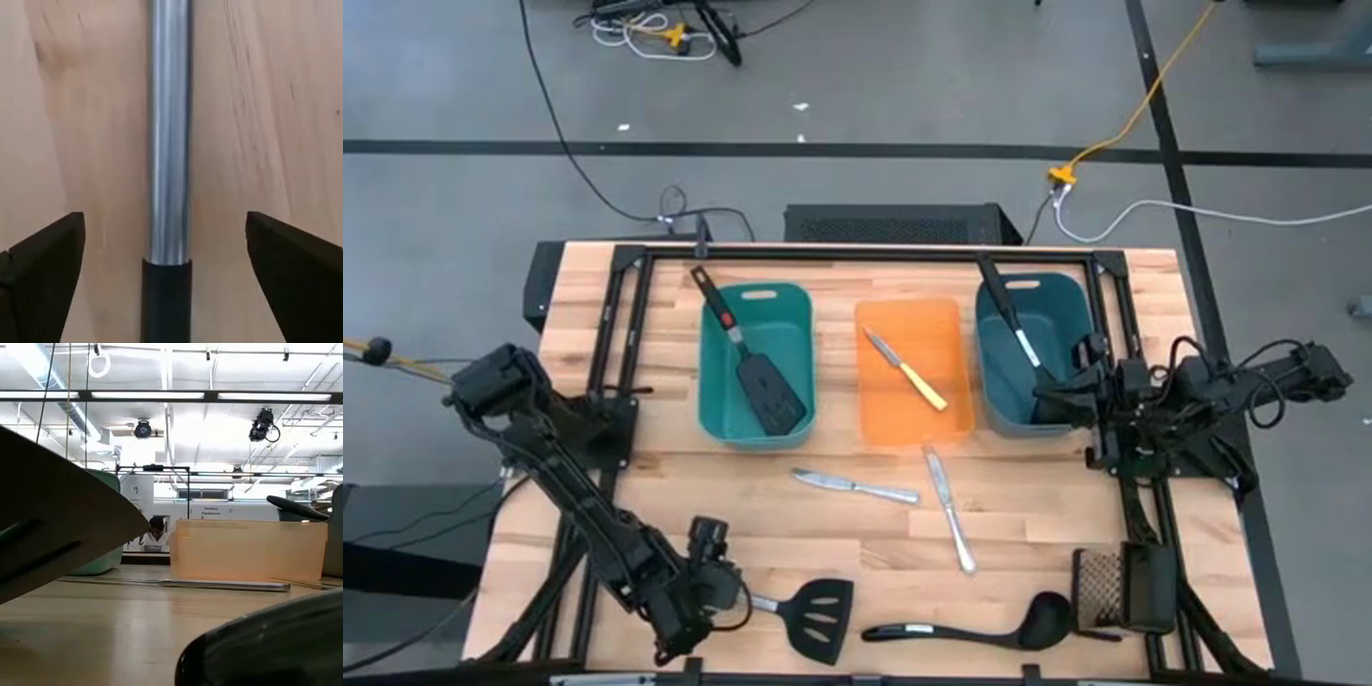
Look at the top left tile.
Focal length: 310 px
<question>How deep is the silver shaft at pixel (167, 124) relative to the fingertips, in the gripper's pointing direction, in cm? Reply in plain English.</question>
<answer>The axial distance from the jaws to the silver shaft at pixel (167, 124) is 2.5 centimetres.</answer>
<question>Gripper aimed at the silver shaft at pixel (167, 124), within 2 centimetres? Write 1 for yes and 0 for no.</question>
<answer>0</answer>
